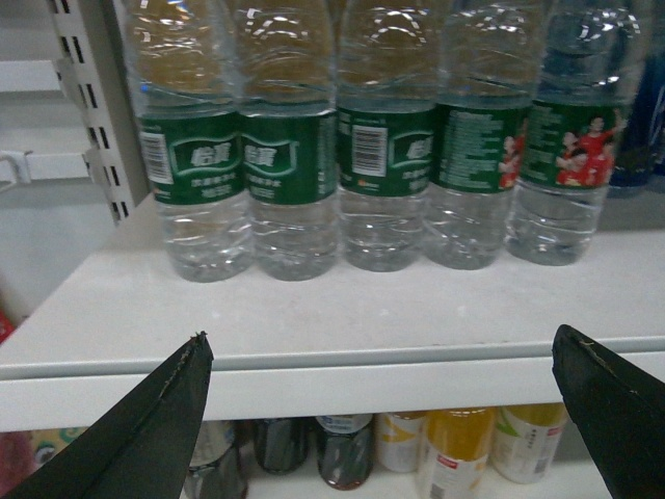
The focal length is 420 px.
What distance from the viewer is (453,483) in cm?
40.6

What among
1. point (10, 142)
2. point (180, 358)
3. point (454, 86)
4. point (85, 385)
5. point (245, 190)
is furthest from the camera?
point (10, 142)

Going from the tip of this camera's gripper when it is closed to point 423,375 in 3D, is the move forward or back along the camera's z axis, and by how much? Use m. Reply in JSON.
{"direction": "forward", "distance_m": 0.133}

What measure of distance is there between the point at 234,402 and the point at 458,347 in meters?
0.130

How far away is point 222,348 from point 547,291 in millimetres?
216

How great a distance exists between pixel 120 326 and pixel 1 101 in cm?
39.5

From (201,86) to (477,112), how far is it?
164 mm

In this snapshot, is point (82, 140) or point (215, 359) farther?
point (82, 140)

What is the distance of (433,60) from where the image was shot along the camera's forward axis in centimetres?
24.7

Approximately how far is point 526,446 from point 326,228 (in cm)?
32.7

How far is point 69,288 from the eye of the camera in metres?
0.302

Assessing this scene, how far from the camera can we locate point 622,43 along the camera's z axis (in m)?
0.243

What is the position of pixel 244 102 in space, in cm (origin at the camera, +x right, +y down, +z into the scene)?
(-5.7, -9.4, 24.6)

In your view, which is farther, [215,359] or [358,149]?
[358,149]

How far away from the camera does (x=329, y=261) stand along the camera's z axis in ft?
1.018

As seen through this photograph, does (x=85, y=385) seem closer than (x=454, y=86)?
Yes

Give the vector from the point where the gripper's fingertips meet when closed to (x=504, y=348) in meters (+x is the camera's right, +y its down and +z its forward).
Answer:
(0.084, 0.028, 0.139)

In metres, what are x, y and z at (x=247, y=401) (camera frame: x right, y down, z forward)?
(-0.052, 0.079, 0.232)

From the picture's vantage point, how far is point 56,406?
229mm

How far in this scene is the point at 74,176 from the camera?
0.495 m

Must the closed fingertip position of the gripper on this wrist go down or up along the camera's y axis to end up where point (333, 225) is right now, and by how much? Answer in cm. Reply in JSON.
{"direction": "up", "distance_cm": 4.8}

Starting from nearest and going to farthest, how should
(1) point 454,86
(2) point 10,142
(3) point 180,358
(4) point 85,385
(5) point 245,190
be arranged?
1. (3) point 180,358
2. (4) point 85,385
3. (1) point 454,86
4. (5) point 245,190
5. (2) point 10,142

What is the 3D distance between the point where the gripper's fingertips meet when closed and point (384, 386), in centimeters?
14.2

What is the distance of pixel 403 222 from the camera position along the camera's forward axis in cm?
29.4

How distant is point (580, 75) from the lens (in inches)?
9.92

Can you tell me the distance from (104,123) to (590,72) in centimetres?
50.8

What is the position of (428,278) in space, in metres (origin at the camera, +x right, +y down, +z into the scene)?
(0.063, 0.013, 0.304)
